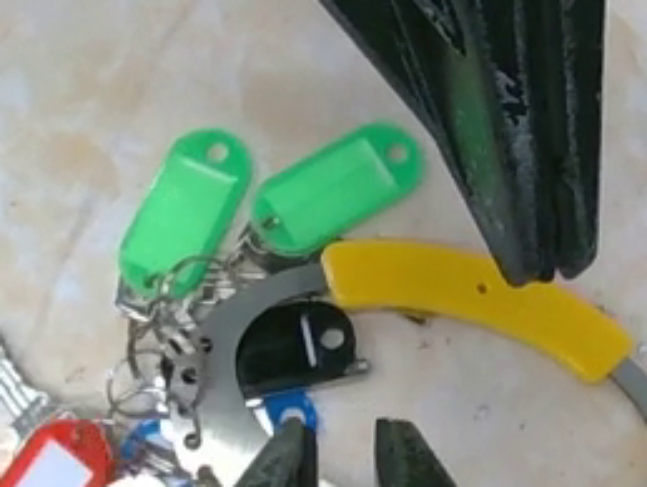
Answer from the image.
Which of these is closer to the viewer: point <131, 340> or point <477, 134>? point <477, 134>
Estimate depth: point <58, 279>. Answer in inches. 10.0
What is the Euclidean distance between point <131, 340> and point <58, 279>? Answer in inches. 1.0
